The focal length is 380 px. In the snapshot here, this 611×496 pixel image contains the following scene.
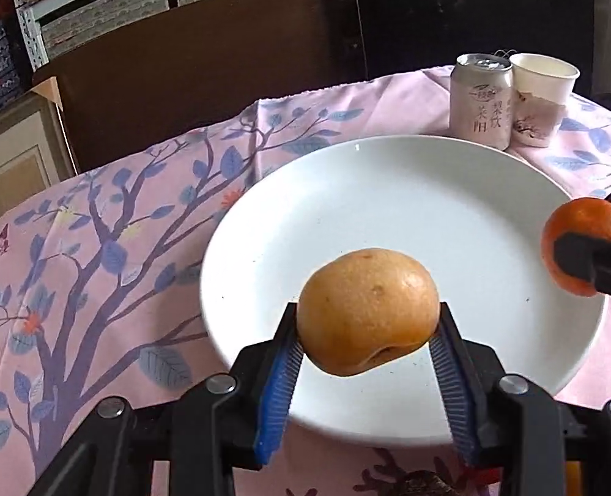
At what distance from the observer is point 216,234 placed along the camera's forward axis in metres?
0.256

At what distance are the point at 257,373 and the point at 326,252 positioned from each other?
18.5 cm

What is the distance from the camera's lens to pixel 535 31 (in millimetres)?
923

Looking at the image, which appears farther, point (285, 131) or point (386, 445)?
point (285, 131)

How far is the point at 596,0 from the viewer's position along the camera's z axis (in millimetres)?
888

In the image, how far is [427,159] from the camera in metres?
0.301

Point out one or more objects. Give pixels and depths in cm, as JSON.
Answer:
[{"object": "yellow fruit", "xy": [367, 311], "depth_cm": 9.2}]

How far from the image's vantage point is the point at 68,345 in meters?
0.248

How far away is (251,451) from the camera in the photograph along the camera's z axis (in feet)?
0.217

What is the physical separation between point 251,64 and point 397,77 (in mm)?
590

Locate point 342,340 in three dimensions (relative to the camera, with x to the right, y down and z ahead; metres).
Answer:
(0.009, 0.024, 0.094)

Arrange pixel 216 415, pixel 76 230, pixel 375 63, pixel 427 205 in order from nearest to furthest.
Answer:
pixel 216 415 → pixel 427 205 → pixel 76 230 → pixel 375 63

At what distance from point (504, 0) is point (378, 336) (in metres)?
1.232

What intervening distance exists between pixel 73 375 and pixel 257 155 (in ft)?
0.884

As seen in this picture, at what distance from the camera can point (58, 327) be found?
263 millimetres

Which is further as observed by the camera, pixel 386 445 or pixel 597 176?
pixel 597 176

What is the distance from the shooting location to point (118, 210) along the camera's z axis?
1.212 ft

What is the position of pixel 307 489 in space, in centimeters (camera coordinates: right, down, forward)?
(-0.4, 11.8, 15.8)
